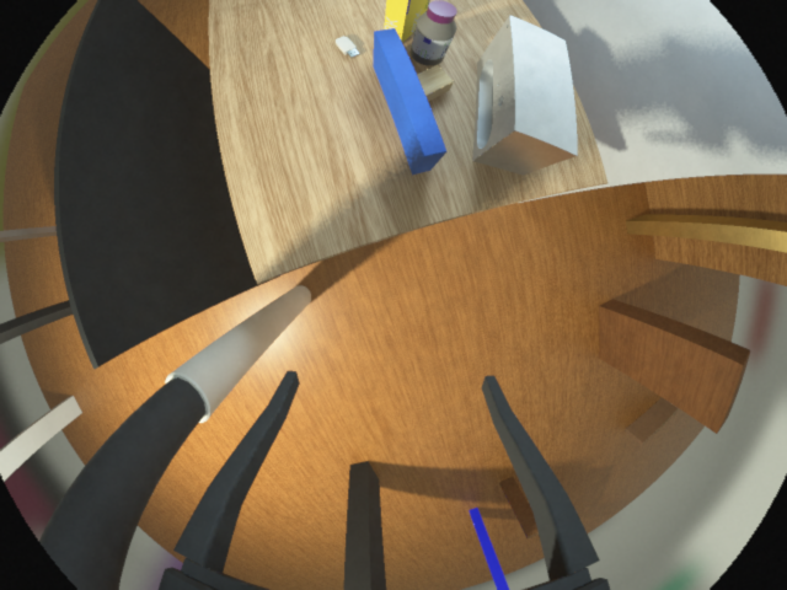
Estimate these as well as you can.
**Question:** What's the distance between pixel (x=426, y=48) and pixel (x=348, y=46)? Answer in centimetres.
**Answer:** 9.9

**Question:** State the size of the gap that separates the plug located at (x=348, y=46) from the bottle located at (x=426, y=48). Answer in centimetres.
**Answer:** 6.5

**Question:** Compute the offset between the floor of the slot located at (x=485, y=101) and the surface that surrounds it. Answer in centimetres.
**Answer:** 1.8

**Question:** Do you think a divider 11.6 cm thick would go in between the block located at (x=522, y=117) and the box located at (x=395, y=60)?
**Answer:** No

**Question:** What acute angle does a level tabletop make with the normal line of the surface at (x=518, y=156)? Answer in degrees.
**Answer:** 0

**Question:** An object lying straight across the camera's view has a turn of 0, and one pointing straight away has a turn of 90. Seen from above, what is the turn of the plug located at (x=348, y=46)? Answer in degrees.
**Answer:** 58

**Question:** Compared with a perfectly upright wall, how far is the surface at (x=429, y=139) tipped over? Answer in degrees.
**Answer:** 90

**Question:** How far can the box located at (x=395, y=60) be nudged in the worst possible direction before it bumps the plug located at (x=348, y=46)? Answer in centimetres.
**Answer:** 2.6

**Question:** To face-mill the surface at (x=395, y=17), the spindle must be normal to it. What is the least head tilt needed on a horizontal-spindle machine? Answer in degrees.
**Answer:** 0

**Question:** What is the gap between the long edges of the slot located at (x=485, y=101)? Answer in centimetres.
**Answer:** 4.4

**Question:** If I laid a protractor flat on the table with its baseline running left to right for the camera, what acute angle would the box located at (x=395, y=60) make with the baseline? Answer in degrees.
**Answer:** 73

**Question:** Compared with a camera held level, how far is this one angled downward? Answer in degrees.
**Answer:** 78

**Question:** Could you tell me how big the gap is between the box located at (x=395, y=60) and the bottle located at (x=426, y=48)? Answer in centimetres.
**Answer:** 3.1

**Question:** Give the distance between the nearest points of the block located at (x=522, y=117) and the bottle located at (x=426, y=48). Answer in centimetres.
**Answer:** 4.6

